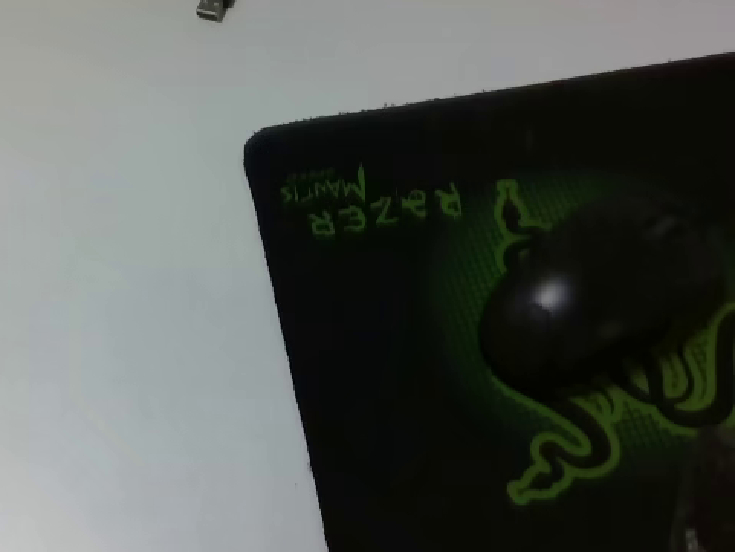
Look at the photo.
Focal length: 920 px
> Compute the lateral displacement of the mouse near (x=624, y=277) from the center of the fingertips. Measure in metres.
Should be 0.141 metres right.
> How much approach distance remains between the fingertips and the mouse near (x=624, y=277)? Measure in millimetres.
About 231 millimetres along the axis.
